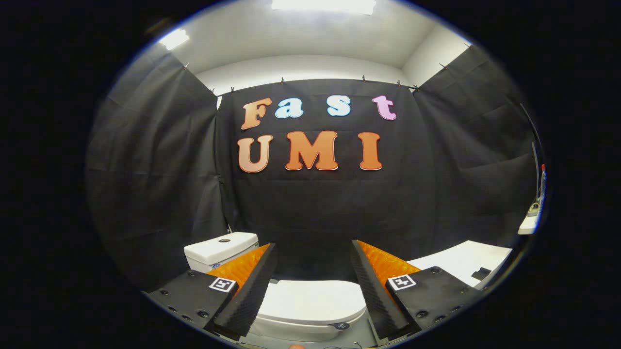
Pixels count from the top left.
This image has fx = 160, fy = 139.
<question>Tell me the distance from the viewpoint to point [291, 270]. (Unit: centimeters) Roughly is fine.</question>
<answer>about 114 cm</answer>
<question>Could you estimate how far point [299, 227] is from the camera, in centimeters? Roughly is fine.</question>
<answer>about 115 cm</answer>
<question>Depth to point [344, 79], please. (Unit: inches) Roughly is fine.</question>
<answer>about 47 in</answer>
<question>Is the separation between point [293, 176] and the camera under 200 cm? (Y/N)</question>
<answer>Y</answer>
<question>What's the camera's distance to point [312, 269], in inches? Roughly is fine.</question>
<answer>about 44 in</answer>
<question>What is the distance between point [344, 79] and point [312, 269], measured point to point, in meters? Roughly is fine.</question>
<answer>about 1.96 m</answer>
